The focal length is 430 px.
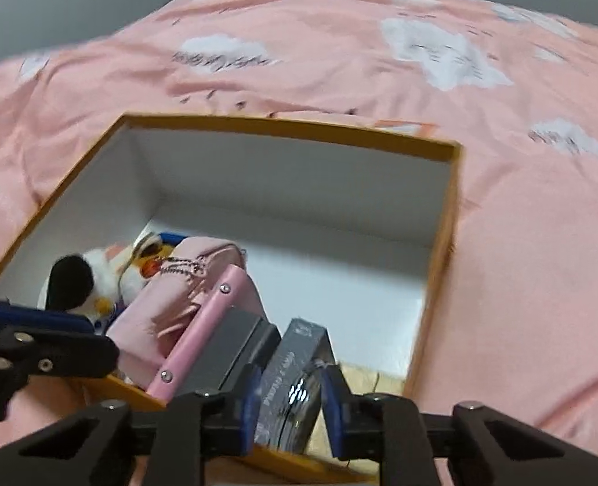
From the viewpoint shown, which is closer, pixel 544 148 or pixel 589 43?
pixel 544 148

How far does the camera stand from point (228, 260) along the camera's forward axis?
294 mm

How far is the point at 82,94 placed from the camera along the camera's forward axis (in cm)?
50.8

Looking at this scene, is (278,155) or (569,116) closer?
(278,155)

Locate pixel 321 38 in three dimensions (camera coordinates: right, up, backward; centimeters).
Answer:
(3.7, 33.2, -65.2)

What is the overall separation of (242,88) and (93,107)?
0.651 feet

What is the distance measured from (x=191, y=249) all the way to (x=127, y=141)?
0.162 meters

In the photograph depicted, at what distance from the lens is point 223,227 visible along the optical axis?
40.6 cm

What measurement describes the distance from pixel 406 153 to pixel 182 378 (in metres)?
0.206

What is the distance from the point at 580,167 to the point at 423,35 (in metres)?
0.377

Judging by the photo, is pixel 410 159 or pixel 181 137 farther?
pixel 181 137

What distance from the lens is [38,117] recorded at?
1.611ft

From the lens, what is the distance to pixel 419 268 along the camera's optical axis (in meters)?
0.339

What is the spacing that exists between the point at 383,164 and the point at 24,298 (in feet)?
0.962

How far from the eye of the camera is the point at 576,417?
213mm

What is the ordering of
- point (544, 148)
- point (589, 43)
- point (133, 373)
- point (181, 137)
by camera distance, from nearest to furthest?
point (133, 373) < point (181, 137) < point (544, 148) < point (589, 43)

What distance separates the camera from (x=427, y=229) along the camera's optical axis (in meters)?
0.338

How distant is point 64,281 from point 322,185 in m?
0.211

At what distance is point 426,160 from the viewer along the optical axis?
289 mm

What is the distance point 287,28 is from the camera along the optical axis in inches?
26.22

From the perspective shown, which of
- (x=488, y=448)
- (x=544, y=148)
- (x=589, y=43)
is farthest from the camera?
(x=589, y=43)

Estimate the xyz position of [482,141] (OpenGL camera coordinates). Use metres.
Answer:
(0.218, 0.123, -0.479)

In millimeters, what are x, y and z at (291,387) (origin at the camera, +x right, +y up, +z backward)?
(-4, -80, -235)
